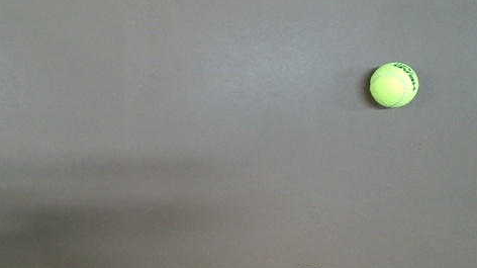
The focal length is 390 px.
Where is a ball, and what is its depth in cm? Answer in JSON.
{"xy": [394, 80], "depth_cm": 56.8}
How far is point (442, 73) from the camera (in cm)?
61.5
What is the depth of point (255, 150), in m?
0.629
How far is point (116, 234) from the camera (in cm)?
64.2
